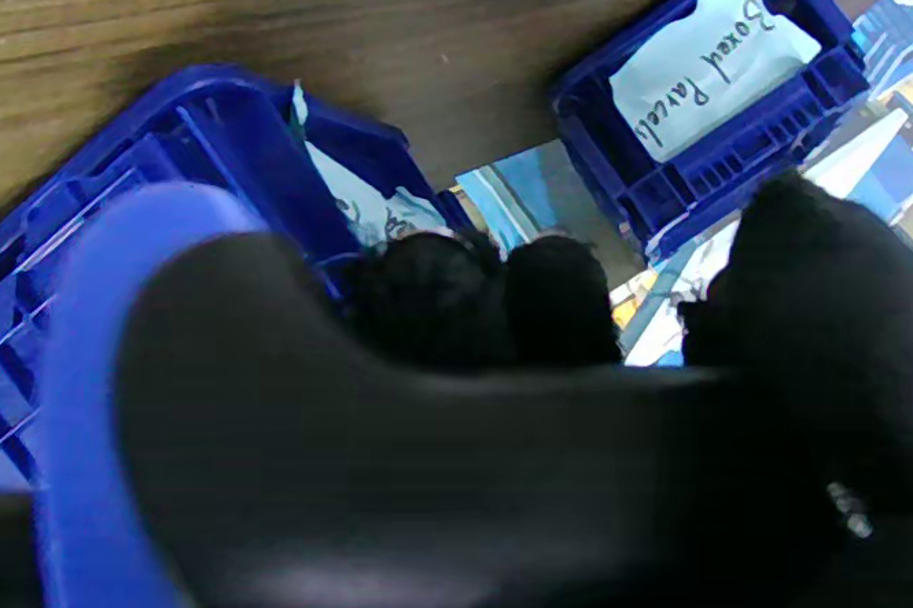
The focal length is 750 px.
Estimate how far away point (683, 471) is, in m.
0.08
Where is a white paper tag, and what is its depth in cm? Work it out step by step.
Position in the image: (733, 48)
Endpoints: (639, 138), (765, 9)
Size in the image = √((765 - 639)² + (138 - 9)²) = 180 px
Actual size ≈ 12.2 cm
Depth = focal length × actual size / size in the image = 750 × 12.2 / 180 = 50.8 cm
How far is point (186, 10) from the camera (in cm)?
28.5
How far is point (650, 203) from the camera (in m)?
0.54
